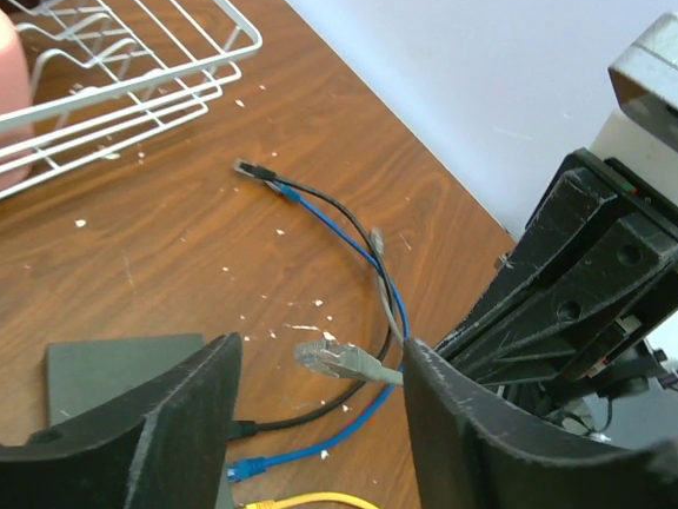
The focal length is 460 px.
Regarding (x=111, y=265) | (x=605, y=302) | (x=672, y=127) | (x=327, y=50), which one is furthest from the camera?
(x=327, y=50)

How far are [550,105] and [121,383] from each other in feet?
2.23

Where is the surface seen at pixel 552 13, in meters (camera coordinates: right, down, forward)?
(0.295, -0.332, 0.633)

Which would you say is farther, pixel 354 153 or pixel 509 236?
pixel 509 236

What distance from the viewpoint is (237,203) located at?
462mm

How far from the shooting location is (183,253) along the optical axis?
39.7cm

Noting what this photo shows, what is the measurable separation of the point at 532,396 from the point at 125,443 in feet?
1.85

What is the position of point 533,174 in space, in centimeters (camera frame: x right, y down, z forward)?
(32.0, -13.0, 74.9)

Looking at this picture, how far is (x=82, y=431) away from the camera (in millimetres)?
73

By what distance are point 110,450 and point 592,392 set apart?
22.93 inches

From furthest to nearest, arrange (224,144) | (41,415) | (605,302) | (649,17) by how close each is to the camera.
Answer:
(649,17) > (224,144) > (41,415) > (605,302)

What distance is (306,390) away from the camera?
0.40m

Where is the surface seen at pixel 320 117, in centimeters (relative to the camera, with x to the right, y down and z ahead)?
(-2.4, -18.5, 62.5)

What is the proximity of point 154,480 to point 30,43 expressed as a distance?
46.5 centimetres

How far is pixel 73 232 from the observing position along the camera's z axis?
354 millimetres

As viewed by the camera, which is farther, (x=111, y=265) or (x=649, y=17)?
(x=649, y=17)

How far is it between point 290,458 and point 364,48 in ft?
2.21

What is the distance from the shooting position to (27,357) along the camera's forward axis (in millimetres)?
294

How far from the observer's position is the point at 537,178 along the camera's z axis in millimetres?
749

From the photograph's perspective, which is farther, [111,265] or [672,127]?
[111,265]

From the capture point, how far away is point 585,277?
0.18 metres

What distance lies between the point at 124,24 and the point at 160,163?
0.17 metres

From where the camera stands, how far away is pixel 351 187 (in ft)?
1.91
